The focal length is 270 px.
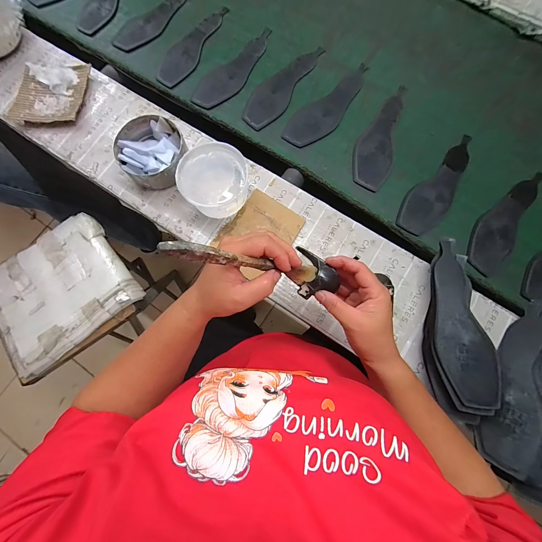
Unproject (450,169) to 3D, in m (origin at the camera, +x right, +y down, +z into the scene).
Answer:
(0.350, -0.198, 0.531)

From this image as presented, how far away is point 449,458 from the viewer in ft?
0.977

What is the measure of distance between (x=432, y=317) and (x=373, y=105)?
42.7 centimetres

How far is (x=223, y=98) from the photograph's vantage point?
56.4 cm

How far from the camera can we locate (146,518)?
0.556 feet

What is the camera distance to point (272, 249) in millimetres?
266

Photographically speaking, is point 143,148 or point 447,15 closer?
point 143,148

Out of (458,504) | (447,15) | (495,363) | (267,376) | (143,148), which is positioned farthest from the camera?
(447,15)

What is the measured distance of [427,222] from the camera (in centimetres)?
51.2

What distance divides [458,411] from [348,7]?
830 mm

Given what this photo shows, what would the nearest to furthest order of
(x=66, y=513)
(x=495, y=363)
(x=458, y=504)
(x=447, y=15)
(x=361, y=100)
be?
(x=66, y=513) → (x=458, y=504) → (x=495, y=363) → (x=361, y=100) → (x=447, y=15)

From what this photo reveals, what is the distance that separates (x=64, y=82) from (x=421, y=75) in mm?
727

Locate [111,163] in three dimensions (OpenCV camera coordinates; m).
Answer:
(-0.304, -0.205, 0.519)

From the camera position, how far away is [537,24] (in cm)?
57.7

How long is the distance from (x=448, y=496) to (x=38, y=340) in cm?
75.8

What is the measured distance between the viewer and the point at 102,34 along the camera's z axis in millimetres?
616

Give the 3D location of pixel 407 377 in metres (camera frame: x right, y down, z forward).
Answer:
(0.155, 0.121, 0.310)

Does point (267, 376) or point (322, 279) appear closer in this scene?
point (267, 376)

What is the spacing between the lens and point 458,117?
557mm

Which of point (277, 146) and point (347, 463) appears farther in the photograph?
point (277, 146)

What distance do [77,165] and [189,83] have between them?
0.936 ft

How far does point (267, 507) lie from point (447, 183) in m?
0.584

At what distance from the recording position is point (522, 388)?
1.237ft
